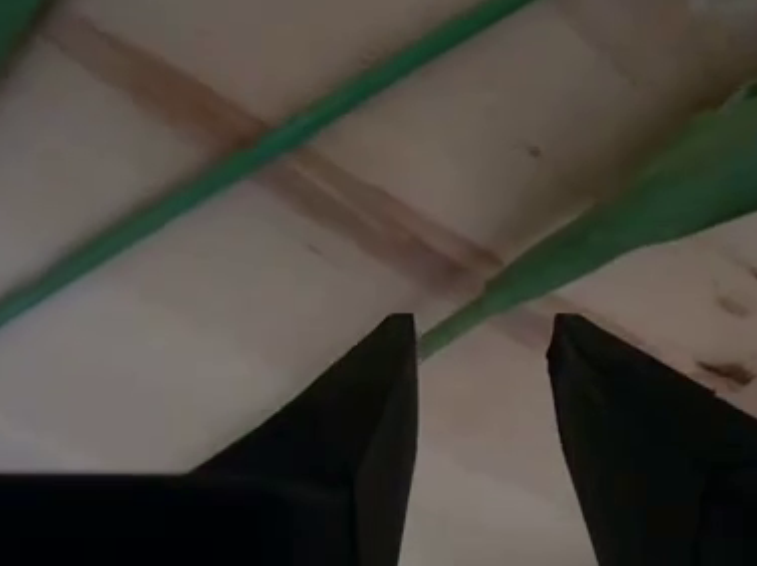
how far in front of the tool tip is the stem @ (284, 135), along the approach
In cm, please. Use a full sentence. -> In the pointing direction, the distance still to close between the jaws and the stem @ (284, 135) is 0.7 cm.
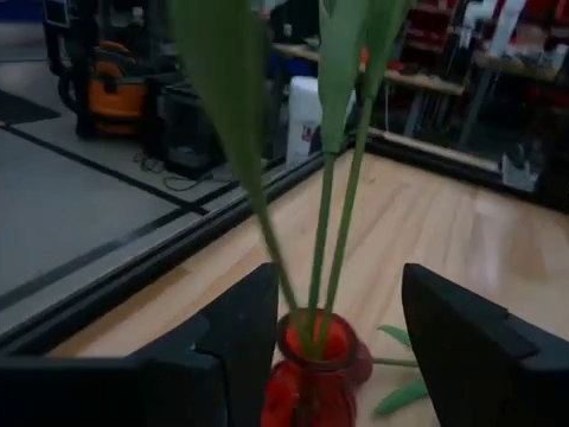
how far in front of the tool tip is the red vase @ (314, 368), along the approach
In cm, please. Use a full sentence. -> In the pointing direction, the distance still to close between the jaws and the red vase @ (314, 368) is 4.3 cm.
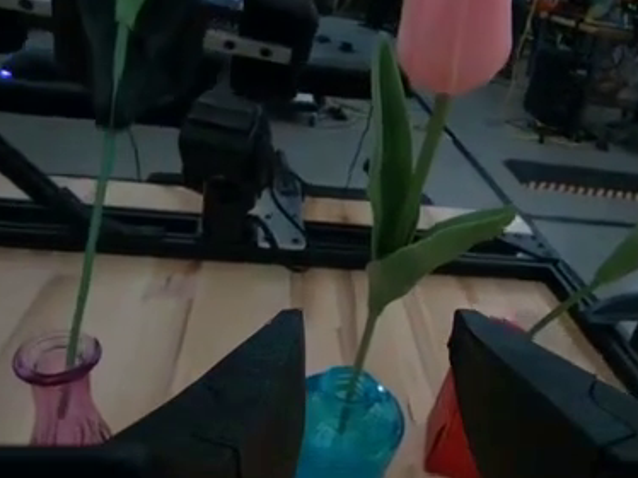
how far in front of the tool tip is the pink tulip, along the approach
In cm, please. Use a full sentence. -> In the pointing direction, the distance still to close between the jaws and the pink tulip is 4.0 cm.
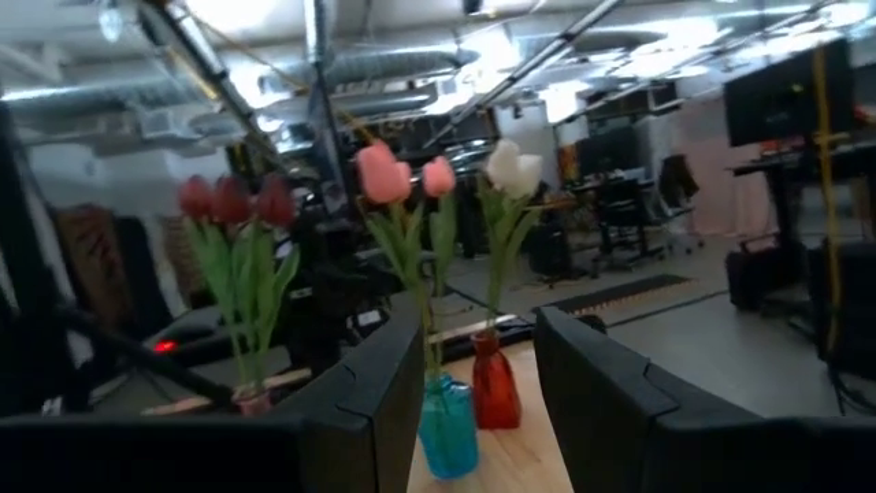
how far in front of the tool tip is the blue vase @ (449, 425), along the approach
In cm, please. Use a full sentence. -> In the pointing direction, the distance still to close between the jaws and the blue vase @ (449, 425) is 25.5 cm.
